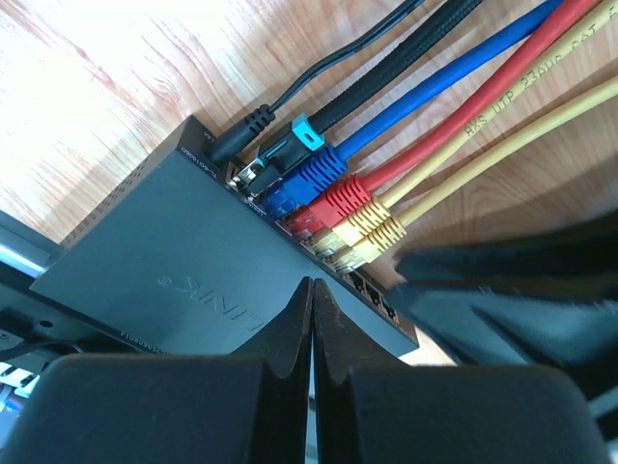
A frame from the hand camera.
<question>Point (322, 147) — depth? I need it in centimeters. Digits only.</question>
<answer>13.3</answer>
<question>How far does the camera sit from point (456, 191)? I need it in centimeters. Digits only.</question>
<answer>16.3</answer>
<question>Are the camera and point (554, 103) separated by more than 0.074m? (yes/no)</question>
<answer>yes</answer>
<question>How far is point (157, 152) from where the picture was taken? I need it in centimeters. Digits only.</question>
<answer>13.3</answer>
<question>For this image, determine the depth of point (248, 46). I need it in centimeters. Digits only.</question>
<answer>12.0</answer>
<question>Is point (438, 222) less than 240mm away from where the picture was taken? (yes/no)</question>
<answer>yes</answer>
